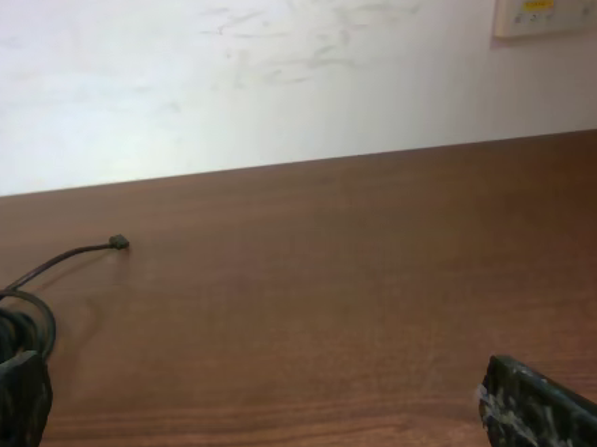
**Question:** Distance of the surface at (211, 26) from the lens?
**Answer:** 53 cm

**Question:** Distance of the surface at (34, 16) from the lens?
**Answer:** 50 cm

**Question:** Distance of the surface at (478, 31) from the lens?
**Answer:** 57 cm

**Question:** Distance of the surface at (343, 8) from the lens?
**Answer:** 54 cm

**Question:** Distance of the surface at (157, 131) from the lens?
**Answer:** 58 cm

